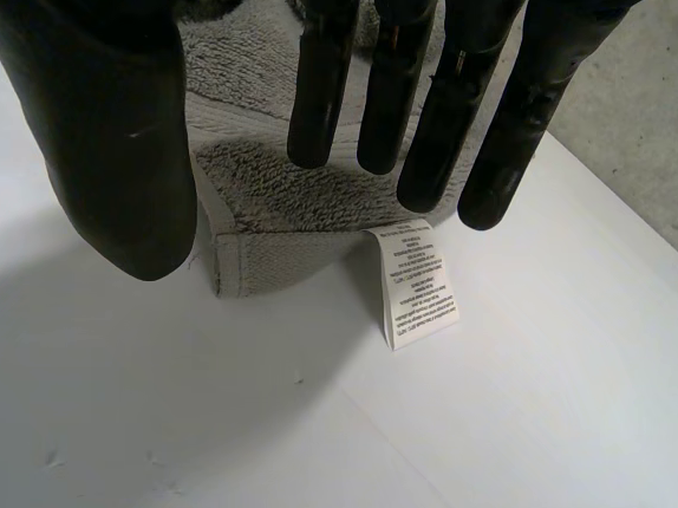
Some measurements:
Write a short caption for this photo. A robot hand with black fingers reaches over a grey towel lying on a white surface.
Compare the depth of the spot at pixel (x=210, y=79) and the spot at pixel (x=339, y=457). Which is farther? the spot at pixel (x=210, y=79)
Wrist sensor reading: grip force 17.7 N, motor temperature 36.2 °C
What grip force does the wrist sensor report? The wrist sensor reports a grip force of 17.7 N.
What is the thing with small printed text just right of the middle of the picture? It is a white care label.
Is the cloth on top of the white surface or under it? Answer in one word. On
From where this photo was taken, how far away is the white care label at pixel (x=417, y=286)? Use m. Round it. 0.18 m
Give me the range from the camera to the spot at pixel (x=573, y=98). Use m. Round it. 0.56 m
